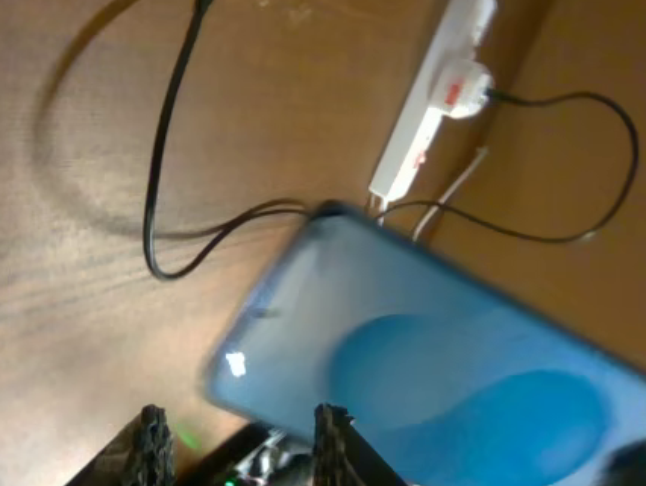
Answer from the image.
Report the distance the white adapter at <448, 93> lies ahead of the fingertips along the gripper's heading. Round it. Say it as you would aloud.
Forty centimetres
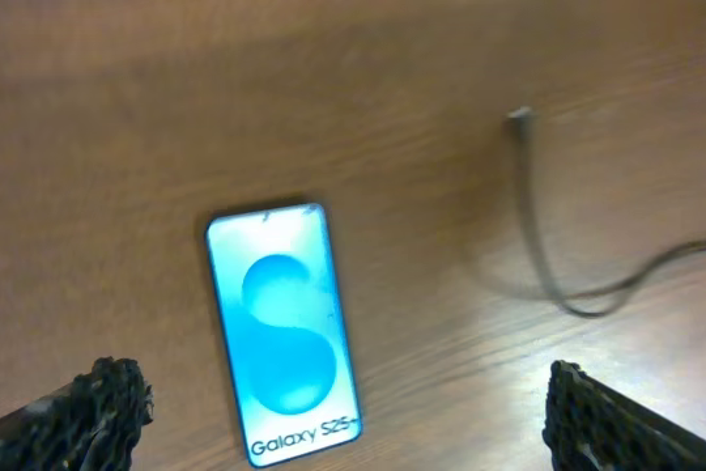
Report the distance the phone at <276, 285> lies ahead of the fingertips along the gripper's heading. Round it. Say it as you would aloud.
Sixteen centimetres
